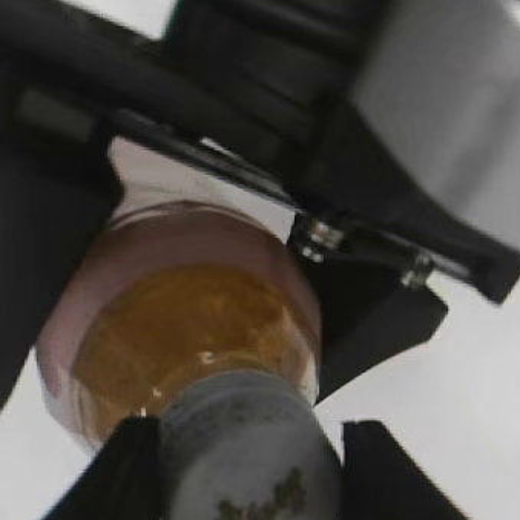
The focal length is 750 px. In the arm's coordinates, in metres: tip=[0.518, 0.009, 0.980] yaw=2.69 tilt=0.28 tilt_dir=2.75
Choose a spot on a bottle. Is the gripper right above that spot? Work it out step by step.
Bottle: at (184, 322)
Going straight down, the gripper lands at: (254, 482)
Error right in the picture ≈ -0.006 m
Error up in the picture ≈ 0.020 m
Picture right, in the arm's axes = (cos(yaw), sin(yaw)) = (cos(2.69), sin(2.69)) = (-0.900, 0.436)
Picture up, in the arm's axes = (-sin(yaw), cos(yaw)) = (-0.436, -0.900)
Move = error right × picture right + error up × picture up = -0.006 × (-0.900, 0.436) + 0.020 × (-0.436, -0.900) = (-0.003, -0.021) m
New position = tip + move = (0.518, 0.009) + (-0.003, -0.021) = (0.515, -0.012) m
Length of the move = √((-0.003)² + (-0.021)²) = 0.021 m
Lined up (within 0.02 m)? 0.021 ≥ 0.02, so no
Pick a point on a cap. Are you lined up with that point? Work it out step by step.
Cap: at (252, 479)
Going straight down, the gripper lands at: (254, 482)
Error right in the picture ≈ -0.004 m
Error up in the picture ≈ 0.010 m
Picture right, in the arm's axes = (cos(yaw), sin(yaw)) = (cos(2.69), sin(2.69)) = (-0.900, 0.436)
Picture up, in the arm's axes = (-sin(yaw), cos(yaw)) = (-0.436, -0.900)
Move = error right × picture right + error up × picture up = -0.004 × (-0.900, 0.436) + 0.010 × (-0.436, -0.900) = (-0.001, -0.011) m
New position = tip + move = (0.518, 0.009) + (-0.001, -0.011) = (0.517, -0.002) m
Length of the move = √((-0.001)² + (-0.011)²) = 0.011 m
Lined up (within 0.02 m)? 0.011 < 0.02, so yes
